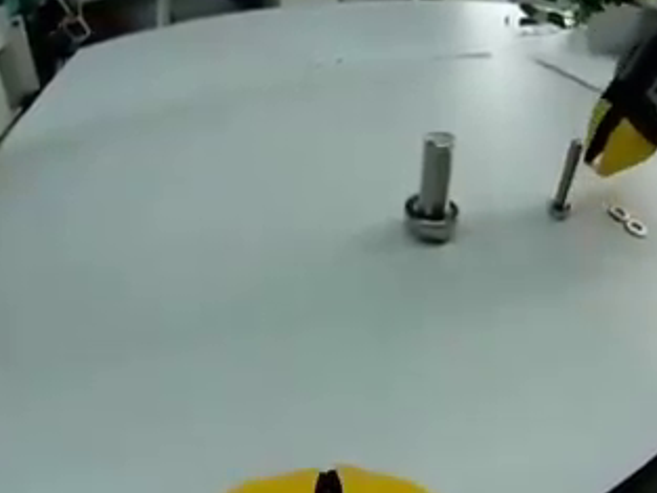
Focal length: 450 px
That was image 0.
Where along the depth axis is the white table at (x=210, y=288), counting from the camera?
0.256 metres
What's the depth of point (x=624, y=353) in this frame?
0.204 metres
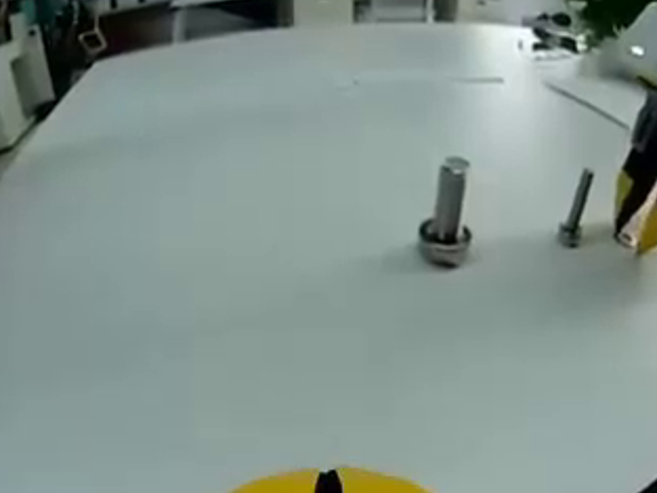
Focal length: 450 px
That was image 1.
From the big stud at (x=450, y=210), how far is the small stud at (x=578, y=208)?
0.114 metres
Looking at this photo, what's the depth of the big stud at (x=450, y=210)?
0.270 metres
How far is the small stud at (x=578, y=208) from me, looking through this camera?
0.295 metres
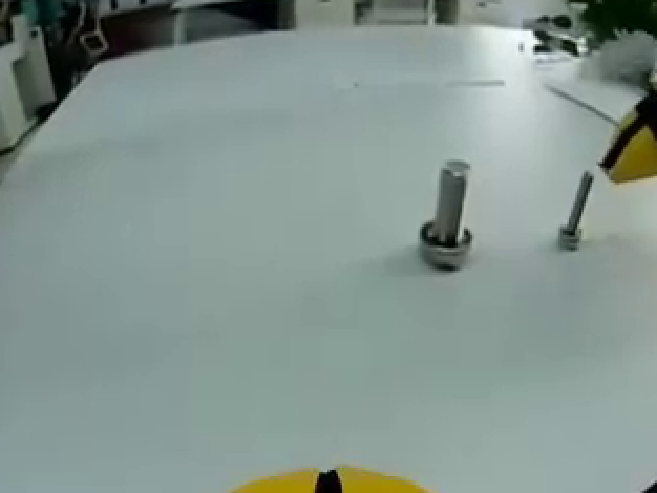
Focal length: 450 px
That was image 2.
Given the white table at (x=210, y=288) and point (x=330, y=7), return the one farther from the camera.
point (x=330, y=7)
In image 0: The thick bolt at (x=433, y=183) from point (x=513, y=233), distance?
0.072 metres
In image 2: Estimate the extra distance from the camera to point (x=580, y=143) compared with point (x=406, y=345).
0.234 metres
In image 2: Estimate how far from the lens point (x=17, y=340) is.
0.237 metres
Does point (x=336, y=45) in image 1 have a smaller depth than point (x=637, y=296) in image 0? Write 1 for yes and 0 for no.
0
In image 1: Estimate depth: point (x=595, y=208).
0.344 metres
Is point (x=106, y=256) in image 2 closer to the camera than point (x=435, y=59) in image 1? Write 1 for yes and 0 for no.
1
